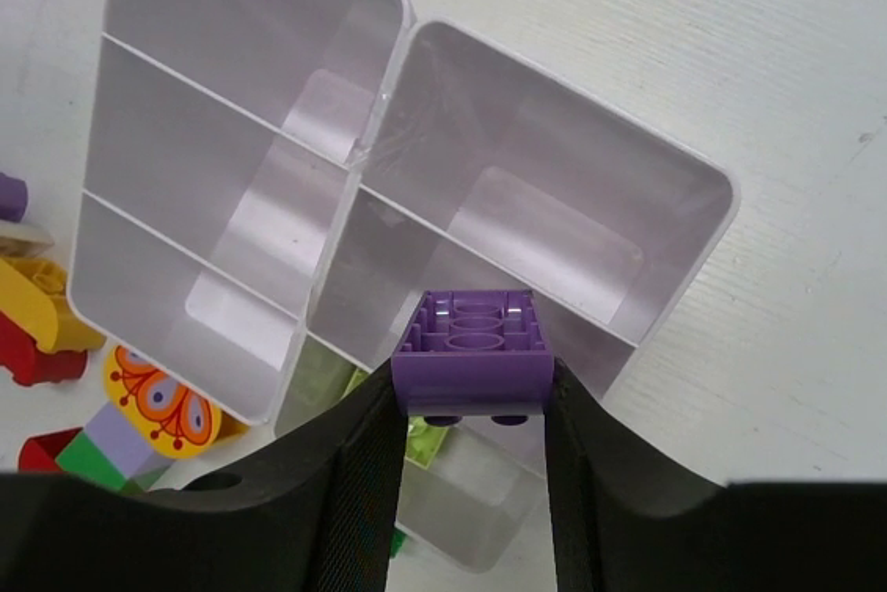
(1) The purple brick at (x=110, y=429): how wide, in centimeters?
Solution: 1.9 centimeters.
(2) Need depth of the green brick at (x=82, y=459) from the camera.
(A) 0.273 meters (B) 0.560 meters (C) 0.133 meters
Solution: A
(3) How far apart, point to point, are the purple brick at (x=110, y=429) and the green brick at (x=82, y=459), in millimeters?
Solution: 19 millimeters.
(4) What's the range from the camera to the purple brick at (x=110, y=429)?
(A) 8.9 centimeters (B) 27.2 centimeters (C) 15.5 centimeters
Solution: B
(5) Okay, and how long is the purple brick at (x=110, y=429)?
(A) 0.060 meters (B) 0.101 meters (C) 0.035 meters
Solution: C
